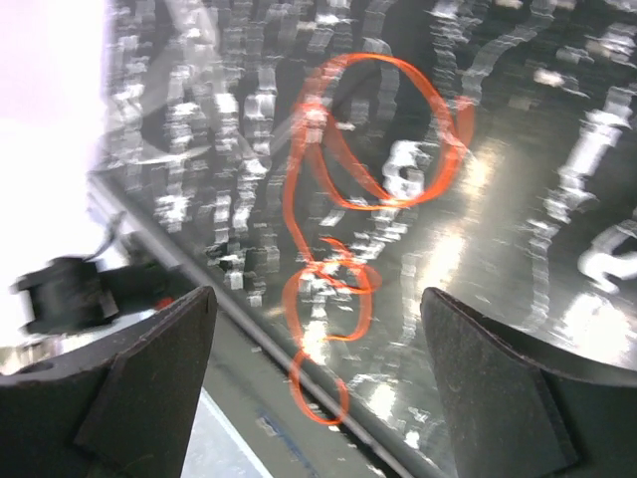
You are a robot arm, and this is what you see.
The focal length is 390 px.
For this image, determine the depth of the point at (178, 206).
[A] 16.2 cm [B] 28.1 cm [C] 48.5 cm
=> [C] 48.5 cm
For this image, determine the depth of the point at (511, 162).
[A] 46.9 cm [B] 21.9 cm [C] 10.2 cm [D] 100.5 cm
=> [B] 21.9 cm
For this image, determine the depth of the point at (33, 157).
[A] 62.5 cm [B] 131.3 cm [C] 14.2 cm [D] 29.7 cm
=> [A] 62.5 cm
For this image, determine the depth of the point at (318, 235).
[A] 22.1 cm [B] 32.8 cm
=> [B] 32.8 cm
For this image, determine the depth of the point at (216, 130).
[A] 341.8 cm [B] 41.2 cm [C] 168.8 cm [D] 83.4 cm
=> [B] 41.2 cm
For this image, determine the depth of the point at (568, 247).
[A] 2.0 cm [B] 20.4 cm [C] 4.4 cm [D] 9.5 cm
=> [B] 20.4 cm
